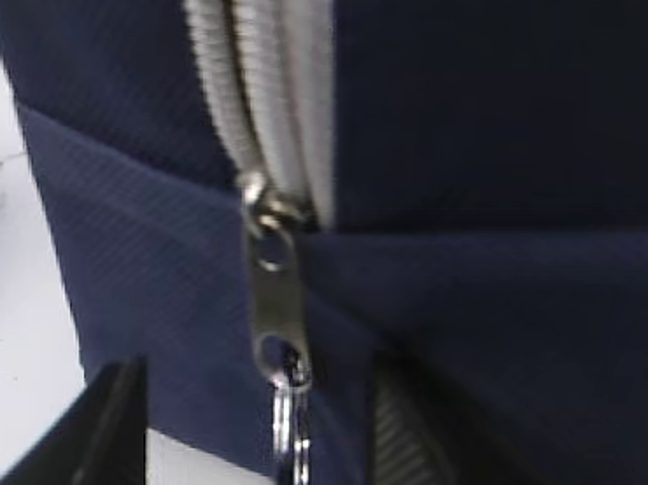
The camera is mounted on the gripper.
To land the fingertips on the zipper at (284,100), translate the gripper 0.4 cm to the right, 4.8 cm up and 0.8 cm back.
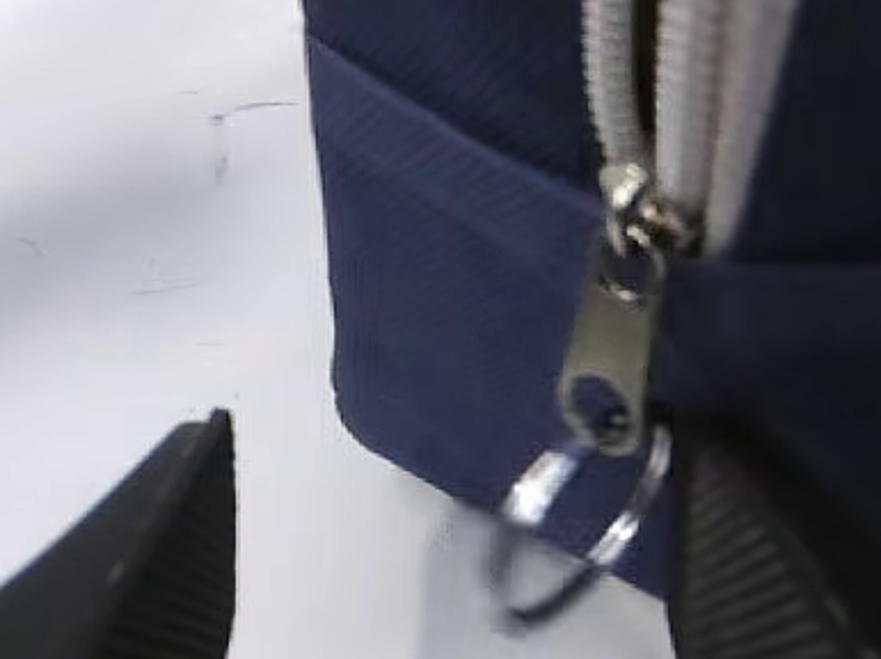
To land the fingertips on the bag at (806,30), translate the gripper 2.6 cm to the right, 5.4 cm up and 2.0 cm back.
